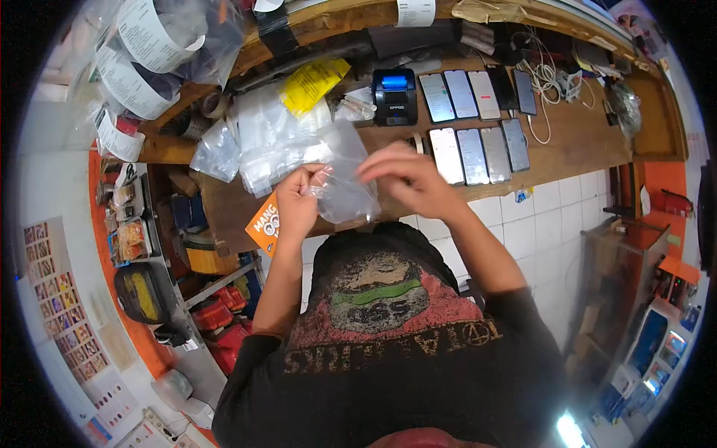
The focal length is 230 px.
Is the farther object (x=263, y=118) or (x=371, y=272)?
(x=263, y=118)

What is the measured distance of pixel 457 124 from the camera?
0.585 m

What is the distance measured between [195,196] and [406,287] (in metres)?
1.574

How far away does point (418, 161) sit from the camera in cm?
27.8

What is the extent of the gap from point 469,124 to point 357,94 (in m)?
0.334

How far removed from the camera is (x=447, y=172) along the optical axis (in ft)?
1.992

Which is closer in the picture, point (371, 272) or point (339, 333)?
point (339, 333)

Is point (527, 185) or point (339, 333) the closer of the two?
point (339, 333)

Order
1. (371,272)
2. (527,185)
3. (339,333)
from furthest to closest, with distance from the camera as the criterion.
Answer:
(527,185), (371,272), (339,333)

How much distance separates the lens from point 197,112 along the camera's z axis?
22.70 inches

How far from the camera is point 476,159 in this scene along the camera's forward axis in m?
0.592

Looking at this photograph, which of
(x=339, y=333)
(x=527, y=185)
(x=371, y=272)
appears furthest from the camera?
(x=527, y=185)

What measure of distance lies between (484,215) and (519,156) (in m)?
0.837

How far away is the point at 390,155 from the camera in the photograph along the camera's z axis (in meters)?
0.287

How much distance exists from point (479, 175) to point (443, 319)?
1.658 ft

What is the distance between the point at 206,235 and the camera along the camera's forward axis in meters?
1.186

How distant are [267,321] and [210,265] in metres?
1.226

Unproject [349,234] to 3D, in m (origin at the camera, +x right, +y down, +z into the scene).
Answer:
(-0.049, 0.054, 0.752)

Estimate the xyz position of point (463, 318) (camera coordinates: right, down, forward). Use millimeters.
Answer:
(112, 112, 224)

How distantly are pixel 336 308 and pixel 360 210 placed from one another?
0.198 meters

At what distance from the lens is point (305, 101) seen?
0.565 meters

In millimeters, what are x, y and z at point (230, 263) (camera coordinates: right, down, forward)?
(-885, 301, 1317)

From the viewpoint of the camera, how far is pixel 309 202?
34.4 centimetres
